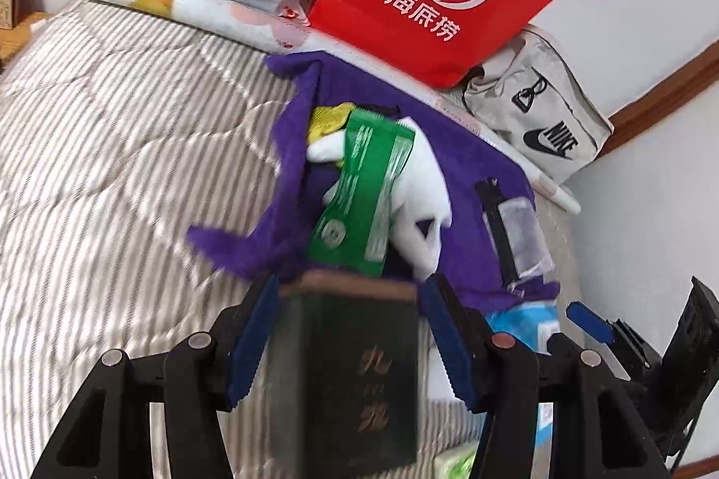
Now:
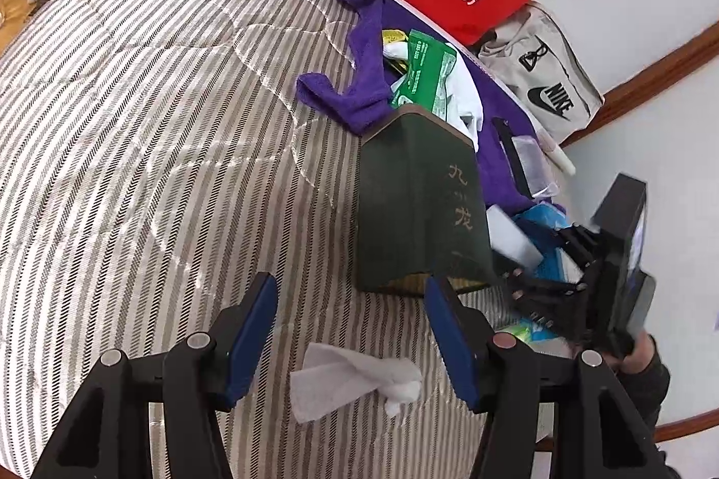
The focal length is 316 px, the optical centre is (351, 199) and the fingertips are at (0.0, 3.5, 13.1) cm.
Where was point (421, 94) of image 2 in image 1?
[357, 211]
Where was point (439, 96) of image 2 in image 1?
[381, 213]
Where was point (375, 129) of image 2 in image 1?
[286, 287]
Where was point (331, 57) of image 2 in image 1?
[247, 167]
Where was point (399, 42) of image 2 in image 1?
[333, 134]
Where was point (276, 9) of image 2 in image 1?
[179, 110]
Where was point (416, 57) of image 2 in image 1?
[354, 155]
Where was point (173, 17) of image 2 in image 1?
[63, 153]
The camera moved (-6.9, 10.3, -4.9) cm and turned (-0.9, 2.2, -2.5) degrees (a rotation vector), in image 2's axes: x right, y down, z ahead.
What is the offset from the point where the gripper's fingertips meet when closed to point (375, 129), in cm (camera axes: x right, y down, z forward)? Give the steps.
In image 1: (286, 287)
Lens distortion: small
Corrected for the turn = (286, 287) rotated by (0.9, -2.2, 2.5) degrees = (270, 279)
Shift in y = 279 − 129 = 150 px
Pixels from centre = 279 − 199 = 80 px
Depth = (focal length × move down − pixels from centre × move ahead) ÷ shift = (316 × 10.3 − 80 × (-4.9)) ÷ 150 = (3254.8 − (-392)) ÷ 150 = 3646.8 ÷ 150 = 24.3 cm
Right of the camera = (x − centre x) × depth ÷ focal length = (375 − 351) × 24.3 ÷ 316 = 1.8 cm
Down from the camera = (y − centre y) × depth ÷ focal length = (129 − 199) × 24.3 ÷ 316 = -5.4 cm
From the fingertips = (right, down, depth) − fingertips = (1.8, -5.4, 24.3) − (0.0, 3.5, 13.1) = (1.8, -8.9, 11.2) cm
Between the fingers? no
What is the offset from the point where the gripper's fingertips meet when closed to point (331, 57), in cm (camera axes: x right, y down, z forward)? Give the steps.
In image 1: (247, 167)
Lens distortion: too large to triangulate
Depth by eye ≈ 27.8 cm
Right of the camera ≈ -1.9 cm
Down from the camera ≈ -13.5 cm
From the fingertips = (right, down, depth) − fingertips = (-1.9, -13.5, 27.8) − (0.0, 3.5, 13.1) = (-1.9, -17.0, 14.7) cm
Between the fingers? no
